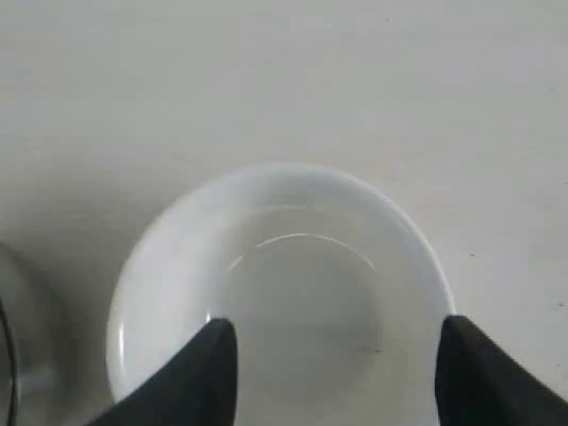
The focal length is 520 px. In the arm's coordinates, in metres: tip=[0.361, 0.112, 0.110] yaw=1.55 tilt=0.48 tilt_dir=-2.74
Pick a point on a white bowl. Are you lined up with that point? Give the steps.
White bowl: at (327, 279)
Going straight down, the gripper lands at: (386, 307)
Offset right in the image ≈ -0.027 m
Offset up in the image ≈ 0.011 m
Image right, in the arm's axes = (cos(yaw), sin(yaw)) = (cos(1.55), sin(1.55)) = (0.021, 1.000)
Image up, in the arm's axes = (-sin(yaw), cos(yaw)) = (-1.000, 0.021)
Move = offset right * image right + offset up * image up = -0.027 * (0.021, 1.000) + 0.011 * (-1.000, 0.021) = (-0.012, -0.027) m
New position = tip + move = (0.361, 0.112) + (-0.012, -0.027) = (0.349, 0.085) m
Distance to move = sqrt((-0.012)^2 + (-0.027)^2) = 0.030 m
Lined up (within 0.02 m)? 0.030 >= 0.02, so no
